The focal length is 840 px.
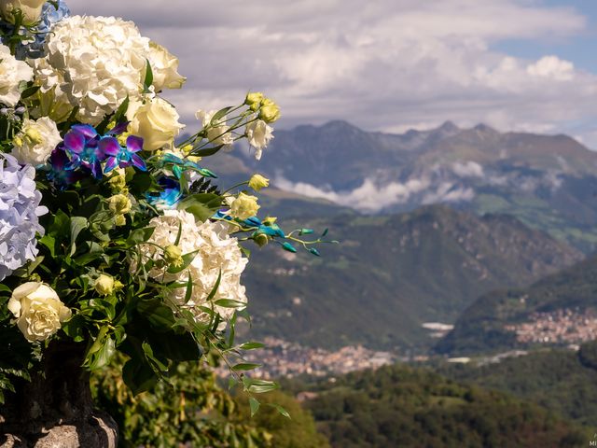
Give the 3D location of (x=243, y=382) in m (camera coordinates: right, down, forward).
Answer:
(-0.18, 0.51, 2.69)

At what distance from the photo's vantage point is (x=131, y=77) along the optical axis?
2.71 metres

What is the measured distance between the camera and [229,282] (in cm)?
276

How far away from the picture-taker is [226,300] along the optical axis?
8.81 ft

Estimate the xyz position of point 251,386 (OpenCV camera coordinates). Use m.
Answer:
(-0.15, 0.53, 2.74)

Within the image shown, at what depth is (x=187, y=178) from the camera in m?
2.98

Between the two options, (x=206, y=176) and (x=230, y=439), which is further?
(x=230, y=439)

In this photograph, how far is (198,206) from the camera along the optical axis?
114 inches

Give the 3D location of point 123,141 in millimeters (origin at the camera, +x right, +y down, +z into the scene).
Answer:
(-576, -272, 2760)

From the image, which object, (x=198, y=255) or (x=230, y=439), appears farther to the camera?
(x=230, y=439)

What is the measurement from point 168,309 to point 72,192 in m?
0.47

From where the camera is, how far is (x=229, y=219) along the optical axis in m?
3.06

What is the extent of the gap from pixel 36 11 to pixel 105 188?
2.12ft

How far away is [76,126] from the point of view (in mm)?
2572

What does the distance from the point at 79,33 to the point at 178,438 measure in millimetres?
5658

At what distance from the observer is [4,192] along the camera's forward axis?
227 centimetres

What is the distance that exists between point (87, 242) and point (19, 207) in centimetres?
28

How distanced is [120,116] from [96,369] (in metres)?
0.81

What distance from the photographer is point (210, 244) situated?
9.05 feet

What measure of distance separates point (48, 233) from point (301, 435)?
52.0 meters

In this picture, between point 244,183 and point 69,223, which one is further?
point 244,183

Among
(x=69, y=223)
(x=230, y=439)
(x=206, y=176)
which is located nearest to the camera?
(x=69, y=223)

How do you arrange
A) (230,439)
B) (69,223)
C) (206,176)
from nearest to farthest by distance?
(69,223), (206,176), (230,439)
